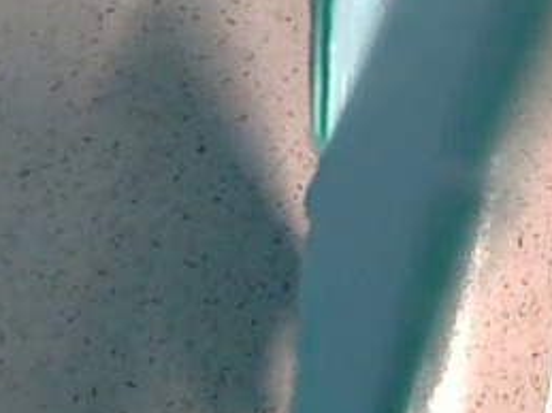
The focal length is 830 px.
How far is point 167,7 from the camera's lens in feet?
1.23

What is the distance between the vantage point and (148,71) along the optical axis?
1.208 feet

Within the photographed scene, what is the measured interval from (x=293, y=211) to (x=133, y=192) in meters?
0.07

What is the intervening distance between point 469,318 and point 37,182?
201 millimetres

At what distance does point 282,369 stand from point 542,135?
0.577 feet

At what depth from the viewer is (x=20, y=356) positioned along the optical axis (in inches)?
13.10

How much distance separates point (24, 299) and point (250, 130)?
0.12 m

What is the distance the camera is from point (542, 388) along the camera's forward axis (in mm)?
382

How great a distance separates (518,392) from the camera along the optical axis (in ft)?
1.24

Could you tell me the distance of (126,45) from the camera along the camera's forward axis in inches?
14.50

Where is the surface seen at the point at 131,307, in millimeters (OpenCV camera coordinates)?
(-59, 42, 346)

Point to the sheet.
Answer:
(384, 196)

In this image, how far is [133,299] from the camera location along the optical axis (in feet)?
1.14

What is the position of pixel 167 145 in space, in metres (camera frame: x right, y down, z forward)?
(-0.047, -0.026, 0.364)

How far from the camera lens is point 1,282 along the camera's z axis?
33.7cm
